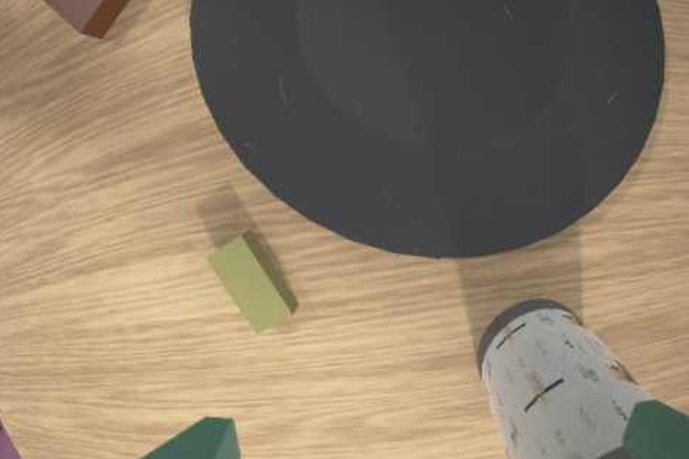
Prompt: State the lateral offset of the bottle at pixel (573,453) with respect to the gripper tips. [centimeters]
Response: Right 4.7 cm

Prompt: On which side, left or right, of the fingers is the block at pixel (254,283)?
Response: Left

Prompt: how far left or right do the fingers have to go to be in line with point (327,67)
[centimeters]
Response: Left 3.5 cm

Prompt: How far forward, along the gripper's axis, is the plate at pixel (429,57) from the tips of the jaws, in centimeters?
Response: 12.9 cm

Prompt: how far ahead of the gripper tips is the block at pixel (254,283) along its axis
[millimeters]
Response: 122 mm

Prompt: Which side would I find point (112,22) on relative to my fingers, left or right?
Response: Left

